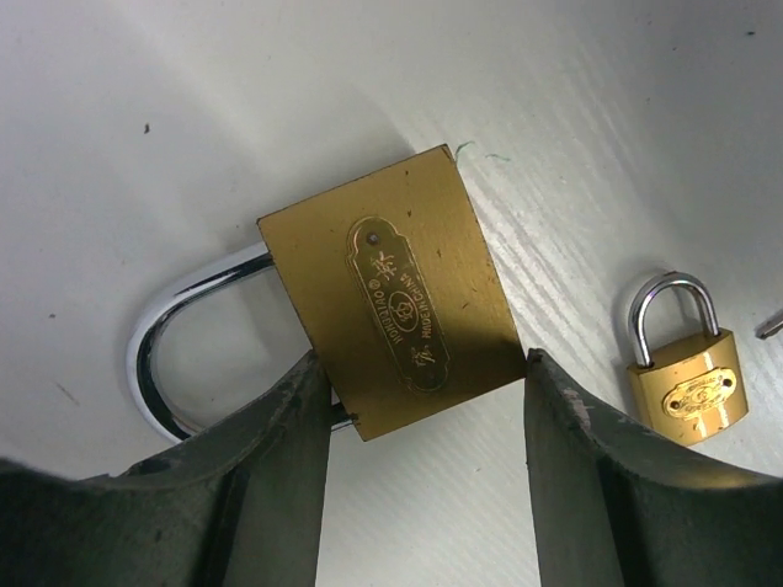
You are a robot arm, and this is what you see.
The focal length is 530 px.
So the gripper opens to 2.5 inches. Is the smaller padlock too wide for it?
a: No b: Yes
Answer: a: No
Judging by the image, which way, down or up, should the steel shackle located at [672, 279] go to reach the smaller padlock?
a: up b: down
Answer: b: down
